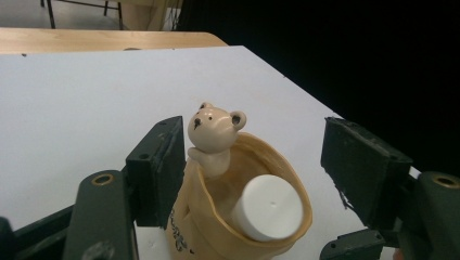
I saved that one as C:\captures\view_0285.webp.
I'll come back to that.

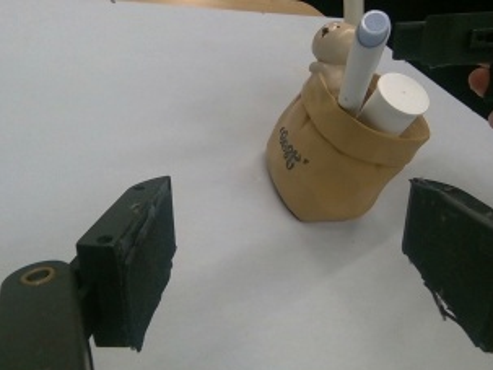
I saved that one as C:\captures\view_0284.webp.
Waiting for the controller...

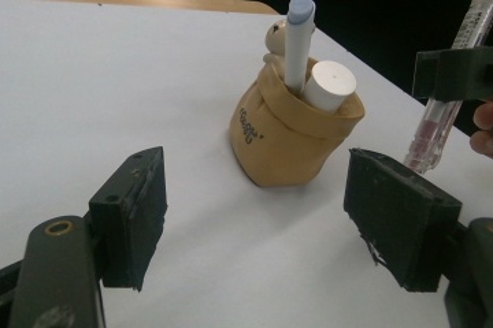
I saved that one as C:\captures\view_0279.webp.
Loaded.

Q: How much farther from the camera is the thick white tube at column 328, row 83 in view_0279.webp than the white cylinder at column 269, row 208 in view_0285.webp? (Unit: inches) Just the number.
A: 2.6
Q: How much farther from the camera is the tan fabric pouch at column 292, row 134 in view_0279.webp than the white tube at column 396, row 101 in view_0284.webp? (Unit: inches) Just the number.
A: 1.0
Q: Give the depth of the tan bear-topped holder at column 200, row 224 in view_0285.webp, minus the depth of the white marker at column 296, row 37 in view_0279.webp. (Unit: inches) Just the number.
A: -1.0
